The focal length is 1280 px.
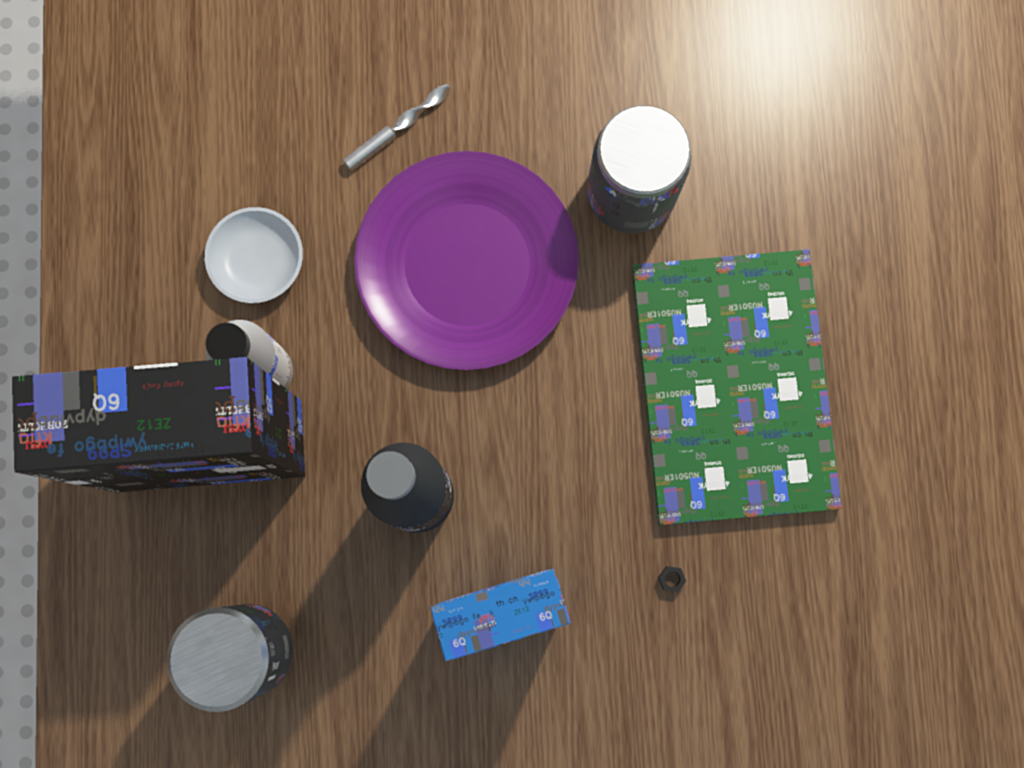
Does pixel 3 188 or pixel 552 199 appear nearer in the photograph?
pixel 552 199

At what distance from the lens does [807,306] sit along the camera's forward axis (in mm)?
1056

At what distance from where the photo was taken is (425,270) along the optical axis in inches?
42.22

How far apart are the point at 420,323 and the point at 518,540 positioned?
19.6cm

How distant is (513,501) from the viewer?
1.048 m

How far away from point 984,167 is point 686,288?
0.279 metres

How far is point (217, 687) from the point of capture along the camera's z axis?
3.018 ft

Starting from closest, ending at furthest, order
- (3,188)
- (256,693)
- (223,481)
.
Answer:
(256,693) < (223,481) < (3,188)

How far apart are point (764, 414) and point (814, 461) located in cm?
5.5

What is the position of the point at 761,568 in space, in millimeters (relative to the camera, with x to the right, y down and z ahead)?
(202, 150, 1040)

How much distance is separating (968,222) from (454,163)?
1.430 feet

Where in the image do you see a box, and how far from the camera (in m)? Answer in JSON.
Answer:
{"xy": [499, 614], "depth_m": 0.861}

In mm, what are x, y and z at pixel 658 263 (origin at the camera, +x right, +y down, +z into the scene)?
(121, -100, 1062)

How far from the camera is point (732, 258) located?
3.485 feet

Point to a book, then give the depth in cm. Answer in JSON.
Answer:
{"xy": [735, 387], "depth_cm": 104.7}

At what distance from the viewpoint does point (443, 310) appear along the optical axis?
3.502 feet

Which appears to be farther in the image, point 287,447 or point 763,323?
point 763,323

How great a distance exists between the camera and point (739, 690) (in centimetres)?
102.6

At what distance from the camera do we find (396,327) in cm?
105.1
